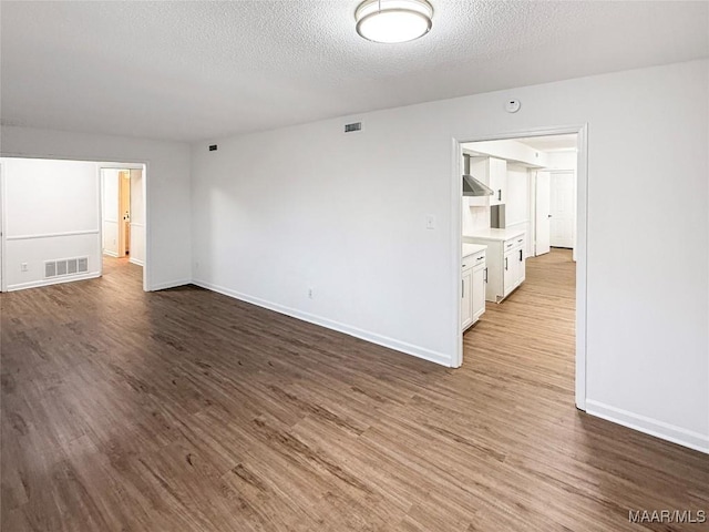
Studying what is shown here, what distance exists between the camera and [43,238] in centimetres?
677

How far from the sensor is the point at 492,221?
7711mm

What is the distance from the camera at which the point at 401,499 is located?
2.04 m

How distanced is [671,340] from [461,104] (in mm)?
2250

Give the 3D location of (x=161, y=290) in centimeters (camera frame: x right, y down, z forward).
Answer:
(-306, 39, 637)

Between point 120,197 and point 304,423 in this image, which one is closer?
point 304,423

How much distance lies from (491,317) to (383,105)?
2.88 meters

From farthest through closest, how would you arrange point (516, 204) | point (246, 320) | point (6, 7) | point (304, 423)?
point (516, 204)
point (246, 320)
point (304, 423)
point (6, 7)

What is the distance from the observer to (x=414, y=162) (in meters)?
3.67

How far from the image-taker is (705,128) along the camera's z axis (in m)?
2.33

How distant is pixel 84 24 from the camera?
197 cm

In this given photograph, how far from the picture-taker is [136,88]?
3.09 metres

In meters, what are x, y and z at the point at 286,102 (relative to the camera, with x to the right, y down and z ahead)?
(-0.60, -1.44, 3.55)

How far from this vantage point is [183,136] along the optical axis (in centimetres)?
570

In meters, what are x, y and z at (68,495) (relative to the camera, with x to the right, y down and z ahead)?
(-1.47, 1.18, 2.06)

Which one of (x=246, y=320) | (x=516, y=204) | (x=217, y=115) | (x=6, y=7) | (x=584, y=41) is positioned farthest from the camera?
(x=516, y=204)

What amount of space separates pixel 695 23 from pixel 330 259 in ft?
11.3

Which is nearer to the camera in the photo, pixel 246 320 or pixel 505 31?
pixel 505 31

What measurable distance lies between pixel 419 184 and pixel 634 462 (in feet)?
8.29

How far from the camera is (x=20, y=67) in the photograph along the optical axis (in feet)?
8.49

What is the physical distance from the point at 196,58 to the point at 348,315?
113 inches

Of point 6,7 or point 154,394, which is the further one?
point 154,394

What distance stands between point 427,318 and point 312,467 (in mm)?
1852
